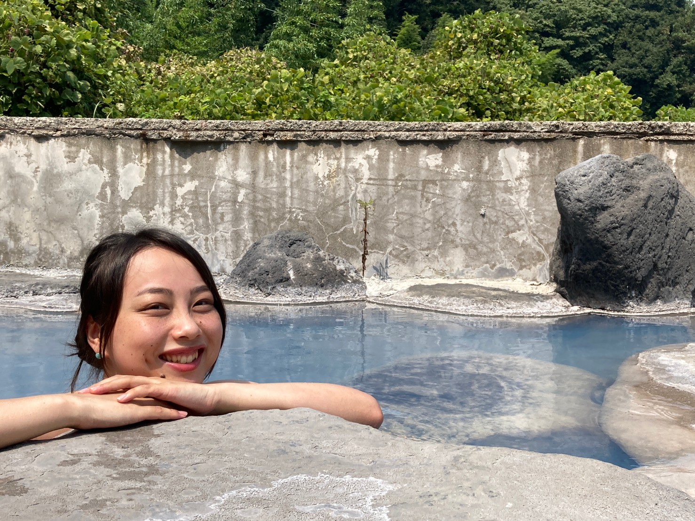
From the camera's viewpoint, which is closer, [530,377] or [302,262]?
[530,377]

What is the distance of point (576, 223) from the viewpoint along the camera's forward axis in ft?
20.7

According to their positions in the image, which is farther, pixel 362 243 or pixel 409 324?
pixel 362 243

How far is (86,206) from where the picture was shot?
24.5ft

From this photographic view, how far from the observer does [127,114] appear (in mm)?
8469

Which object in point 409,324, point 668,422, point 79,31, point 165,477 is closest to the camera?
point 165,477

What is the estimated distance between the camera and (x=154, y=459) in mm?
1375

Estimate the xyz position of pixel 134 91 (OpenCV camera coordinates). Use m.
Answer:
(-2.52, -1.99, 8.88)

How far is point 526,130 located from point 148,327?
19.7 ft

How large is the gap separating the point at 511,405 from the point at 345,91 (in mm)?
5407

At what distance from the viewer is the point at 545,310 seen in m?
6.34

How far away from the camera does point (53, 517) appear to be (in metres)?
1.12

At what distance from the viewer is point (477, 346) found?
17.9 ft

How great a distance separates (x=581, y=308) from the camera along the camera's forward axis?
6.47m

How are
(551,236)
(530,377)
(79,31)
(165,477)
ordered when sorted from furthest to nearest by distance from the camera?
(79,31)
(551,236)
(530,377)
(165,477)

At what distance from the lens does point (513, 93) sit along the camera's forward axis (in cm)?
870

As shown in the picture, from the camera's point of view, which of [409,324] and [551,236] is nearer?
[409,324]

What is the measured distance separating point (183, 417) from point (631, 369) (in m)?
3.70

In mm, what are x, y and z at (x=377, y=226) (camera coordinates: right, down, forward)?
(294, -331, 7398)

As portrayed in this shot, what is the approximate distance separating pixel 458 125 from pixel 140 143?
10.2 ft

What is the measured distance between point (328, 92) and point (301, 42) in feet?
39.5

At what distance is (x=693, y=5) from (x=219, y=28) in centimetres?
3281

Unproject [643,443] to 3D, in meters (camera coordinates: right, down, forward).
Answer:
(1.35, 0.83, 3.42)
